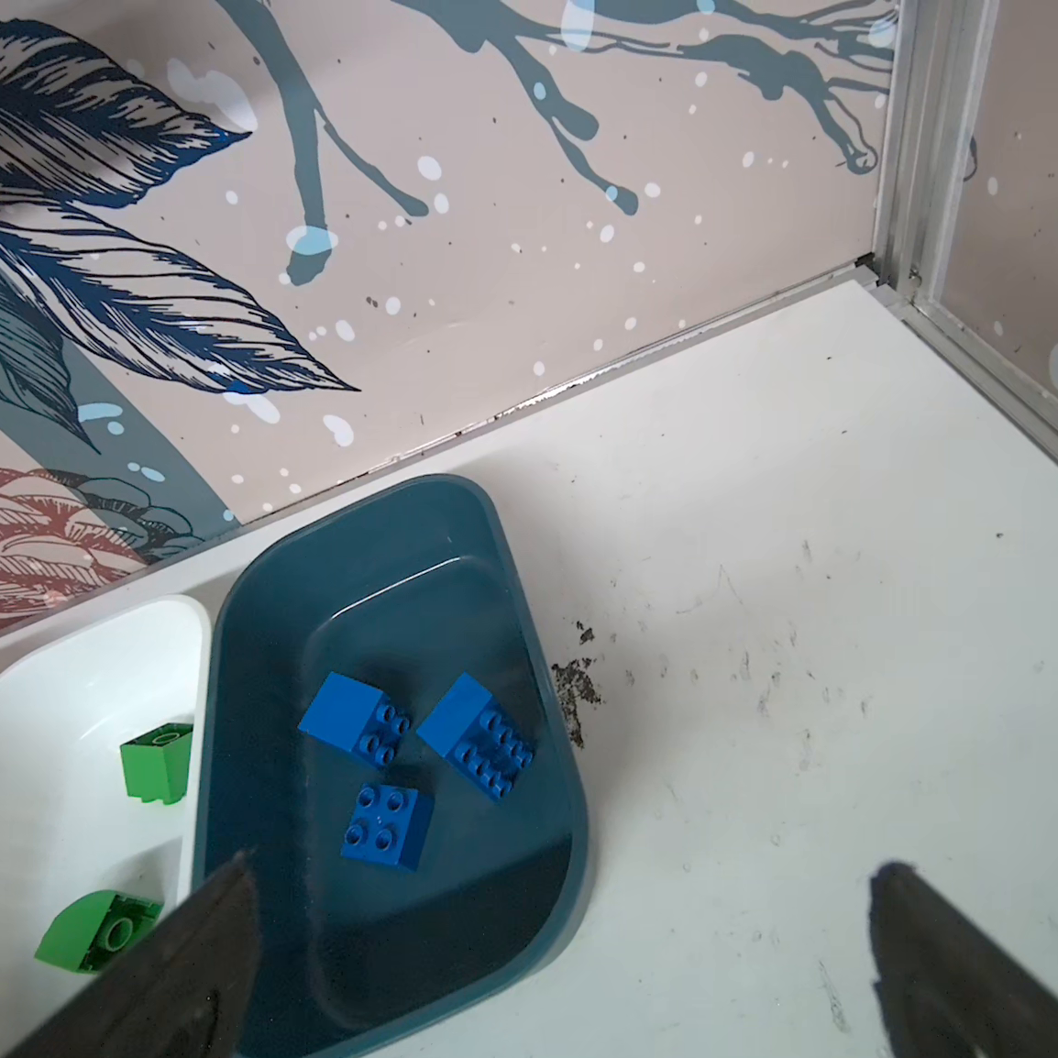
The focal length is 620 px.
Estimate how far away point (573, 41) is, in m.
0.36
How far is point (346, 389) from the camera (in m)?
0.47
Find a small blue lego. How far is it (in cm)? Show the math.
Pixel: (392, 815)
Edges: (353, 816), (425, 834)
Size in pixels = sqrt((425 - 353)^2 + (834 - 816)^2) = 74 px
Physical size: about 3.5 cm
Distance = focal length * physical size / size in pixels = 620 * 3.5 / 74 = 29.3 cm
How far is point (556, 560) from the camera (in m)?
0.38
